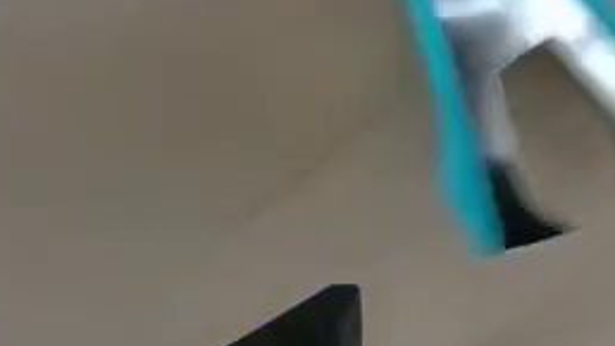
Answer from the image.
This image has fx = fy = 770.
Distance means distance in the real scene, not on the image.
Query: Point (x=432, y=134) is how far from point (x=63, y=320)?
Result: 7.0 centimetres.
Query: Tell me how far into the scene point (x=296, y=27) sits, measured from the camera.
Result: 12.6 centimetres.
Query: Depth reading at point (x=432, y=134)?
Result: 13.3 centimetres.
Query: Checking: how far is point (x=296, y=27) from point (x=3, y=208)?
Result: 5.4 centimetres.
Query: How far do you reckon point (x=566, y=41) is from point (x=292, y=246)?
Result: 5.9 centimetres.
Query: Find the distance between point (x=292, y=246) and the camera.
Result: 13.9 centimetres.
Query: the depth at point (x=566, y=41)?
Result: 11.3 centimetres.
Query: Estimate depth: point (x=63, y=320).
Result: 14.1 centimetres.
